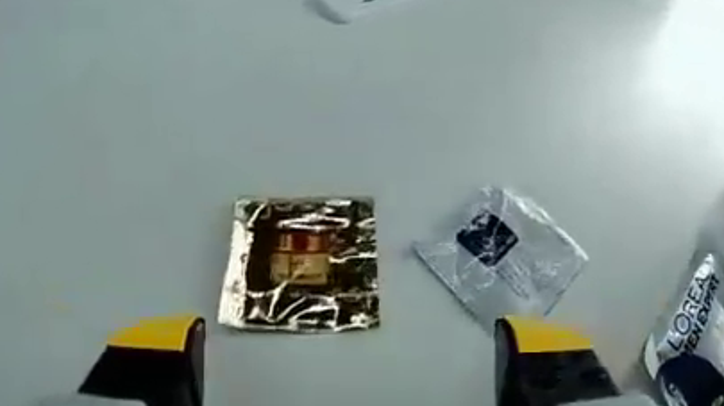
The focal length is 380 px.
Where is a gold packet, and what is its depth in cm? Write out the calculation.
Pixel: (301, 272)
Endpoints: (229, 265), (376, 265)
Size in pixels = 376 - 229 = 147 px
True size ≈ 6.2 cm
Distance from the camera = focal length · true size / size in pixels = 380 · 6.2 / 147 = 16.0 cm
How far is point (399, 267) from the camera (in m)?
0.150
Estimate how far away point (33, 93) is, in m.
0.235
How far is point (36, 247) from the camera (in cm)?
14.9
